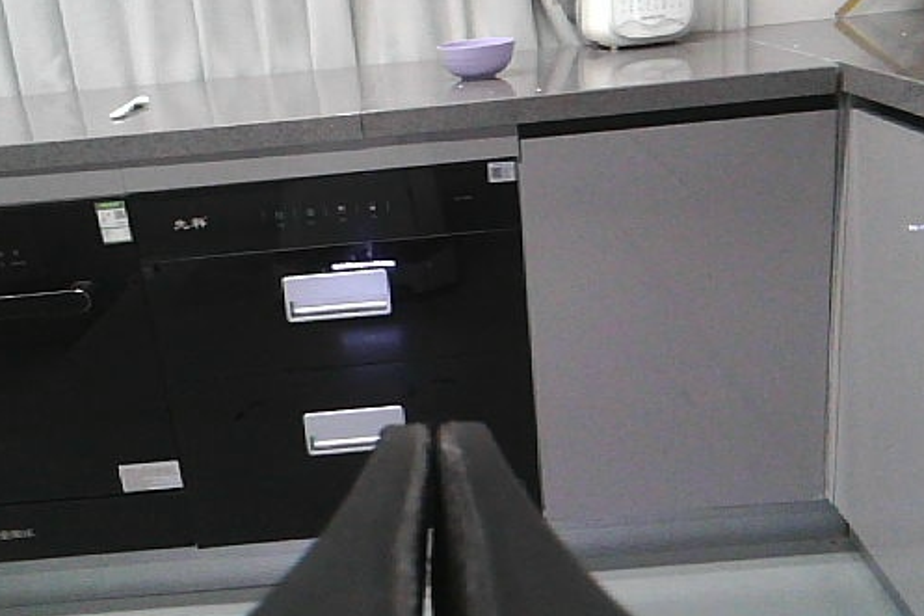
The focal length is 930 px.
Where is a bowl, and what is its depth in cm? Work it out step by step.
Pixel: (471, 58)
Opposite edges: (441, 58), (510, 58)
Span in the image = 510 - 441 = 69 px
Physical span ≈ 11.6 cm
Distance = focal length * physical span / span in the image = 930 * 11.6 / 69 = 156.3 cm
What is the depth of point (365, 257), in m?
1.44
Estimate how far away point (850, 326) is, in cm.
139.9
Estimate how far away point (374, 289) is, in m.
1.46
